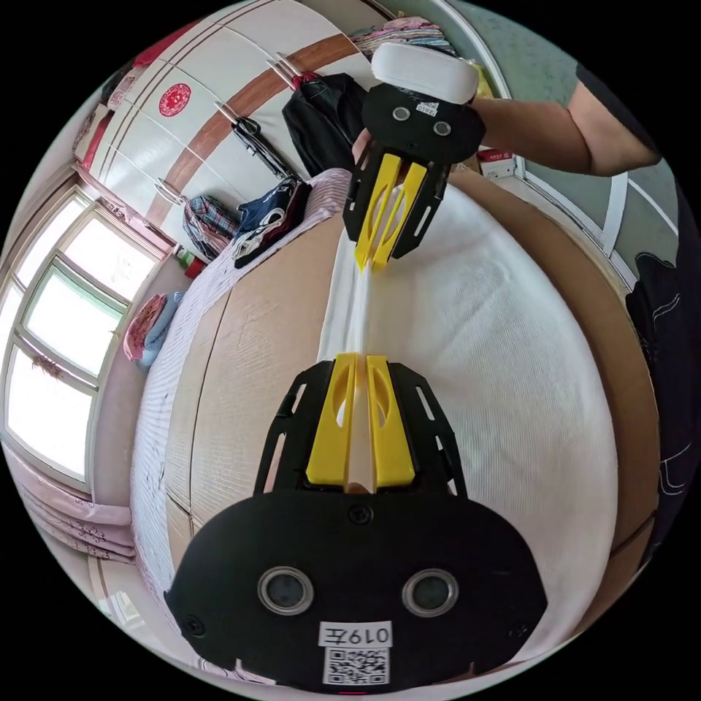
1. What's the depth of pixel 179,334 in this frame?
1.22 m
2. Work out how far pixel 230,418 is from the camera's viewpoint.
0.45 m
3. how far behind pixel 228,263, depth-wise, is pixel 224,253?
0.23 m
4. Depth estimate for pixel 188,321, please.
1.21 m
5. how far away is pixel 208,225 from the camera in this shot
1.70 m
